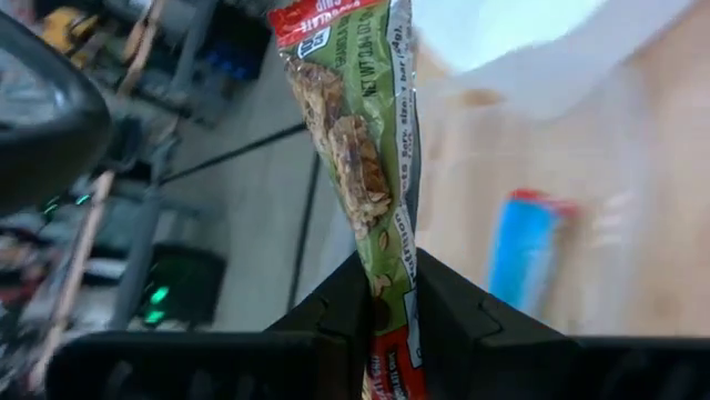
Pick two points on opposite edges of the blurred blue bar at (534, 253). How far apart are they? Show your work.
Real size ≈ 3.7 cm
Opposite edges: (494, 239), (557, 261)
Size in the image = √((557 − 494)² + (261 − 239)²) = 67 px
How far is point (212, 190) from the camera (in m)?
3.160
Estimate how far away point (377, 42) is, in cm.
8.2
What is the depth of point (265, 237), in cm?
222.9
